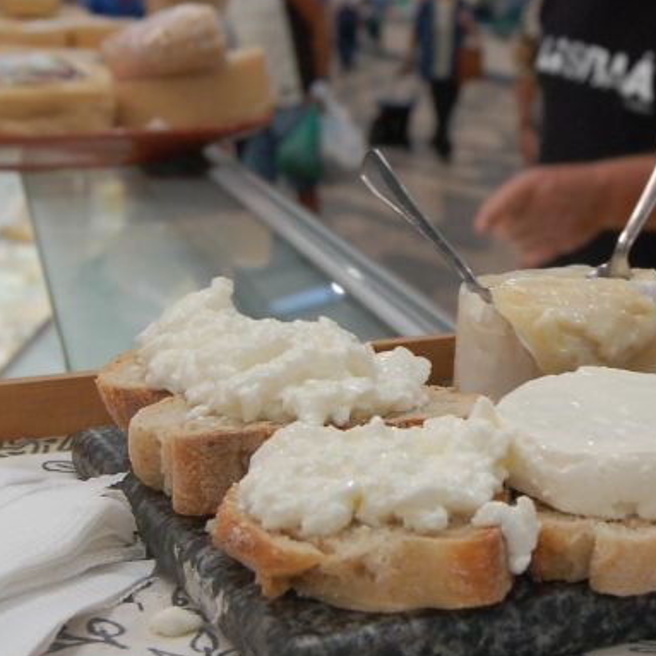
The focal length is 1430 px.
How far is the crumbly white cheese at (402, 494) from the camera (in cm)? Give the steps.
Edges: (232, 490), (533, 528)
Actual span: about 17.5 cm
Span in pixels = sqrt((533 - 232)^2 + (528 - 490)^2) = 303 px
Depth = focal length * actual span / span in pixels = 1430 * 17.5 / 303 = 82.6 cm
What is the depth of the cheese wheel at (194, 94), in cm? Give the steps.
Edges: (116, 99), (270, 85)
Actual span: about 33.5 cm
Span in pixels = sqrt((270 - 116)^2 + (99 - 85)^2) = 155 px
Depth = focal length * actual span / span in pixels = 1430 * 33.5 / 155 = 309.1 cm
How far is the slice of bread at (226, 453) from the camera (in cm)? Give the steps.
Edges: (128, 420), (470, 409)
Actual span: about 22.6 cm
Span in pixels = sqrt((470 - 128)^2 + (420 - 409)^2) = 342 px
Depth = focal length * actual span / span in pixels = 1430 * 22.6 / 342 = 94.5 cm
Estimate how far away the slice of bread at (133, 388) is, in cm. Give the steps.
Edges: (101, 400), (146, 366)
Actual span: about 4.4 cm
Span in pixels = sqrt((146 - 101)^2 + (400 - 366)^2) = 56 px
Depth = focal length * actual span / span in pixels = 1430 * 4.4 / 56 = 112.4 cm
